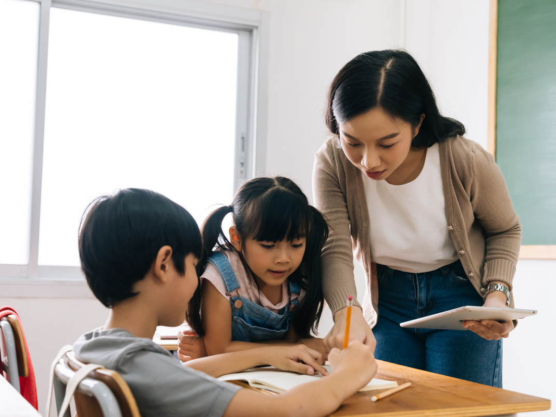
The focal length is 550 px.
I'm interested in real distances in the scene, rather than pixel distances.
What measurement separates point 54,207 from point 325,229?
6.44ft

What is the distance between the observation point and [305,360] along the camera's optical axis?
1.05 metres

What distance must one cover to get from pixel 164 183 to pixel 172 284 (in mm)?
2199

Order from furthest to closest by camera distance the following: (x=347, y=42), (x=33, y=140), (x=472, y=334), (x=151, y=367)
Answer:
(x=347, y=42) → (x=33, y=140) → (x=472, y=334) → (x=151, y=367)

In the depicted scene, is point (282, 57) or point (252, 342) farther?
point (282, 57)

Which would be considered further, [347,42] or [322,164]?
[347,42]

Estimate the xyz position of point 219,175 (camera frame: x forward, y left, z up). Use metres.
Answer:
(3.20, 0.34, 0.19)

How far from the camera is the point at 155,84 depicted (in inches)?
121

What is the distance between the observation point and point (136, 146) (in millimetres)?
3022

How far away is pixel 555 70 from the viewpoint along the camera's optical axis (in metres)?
2.35

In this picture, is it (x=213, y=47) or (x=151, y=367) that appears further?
(x=213, y=47)

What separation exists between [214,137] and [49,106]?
90 centimetres

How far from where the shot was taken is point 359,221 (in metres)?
1.42

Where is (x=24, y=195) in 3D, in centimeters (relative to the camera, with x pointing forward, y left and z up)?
(281, 130, 7)

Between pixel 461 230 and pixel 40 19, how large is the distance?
2417 mm

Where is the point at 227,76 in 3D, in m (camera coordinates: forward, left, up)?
(3.24, 0.30, 0.78)

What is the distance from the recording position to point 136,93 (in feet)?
9.96

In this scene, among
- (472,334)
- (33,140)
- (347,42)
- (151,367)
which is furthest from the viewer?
(347,42)

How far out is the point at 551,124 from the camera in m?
2.36

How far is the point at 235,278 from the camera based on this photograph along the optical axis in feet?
4.16

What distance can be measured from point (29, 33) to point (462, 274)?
8.29 ft

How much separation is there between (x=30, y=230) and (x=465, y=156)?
220cm

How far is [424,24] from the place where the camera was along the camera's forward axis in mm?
3275
